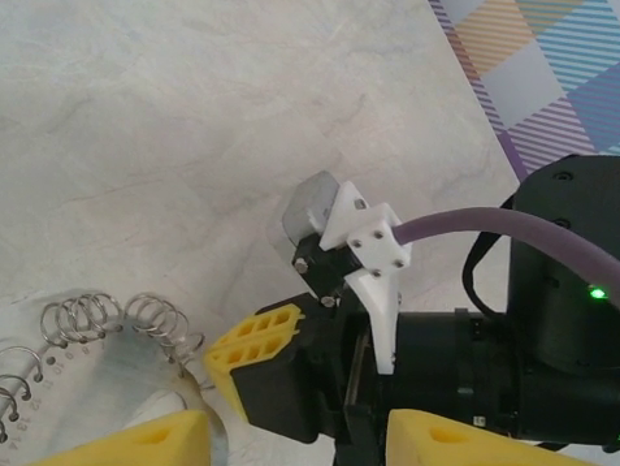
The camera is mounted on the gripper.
<question>Work out which of the point at (7,42) and the point at (580,95) is closer to the camera.</question>
<answer>The point at (7,42)</answer>
<question>The point at (417,5) from the point at (554,240), distance? [cm] No need to be exact.</question>
<answer>63 centimetres</answer>
<question>Depth to the point at (374,162), please. [cm] No need to be exact.</question>
<answer>48 centimetres</answer>
<question>Depth check: is the point at (554,240) in front of the point at (381,130) from the camera's point of view? Return a boolean.</question>
<answer>True</answer>
<question>The point at (374,162) to the point at (7,42), how far? [cm] No need to be exact.</question>
<answer>31 centimetres</answer>
<question>Is the point at (417,5) farther from the camera than the point at (157,430), or is it the other way around?</question>
<answer>The point at (417,5)</answer>
<question>Let me check the distance from the point at (580,95) to the point at (157,430). [cm] No need to be exact.</question>
<answer>72 centimetres</answer>
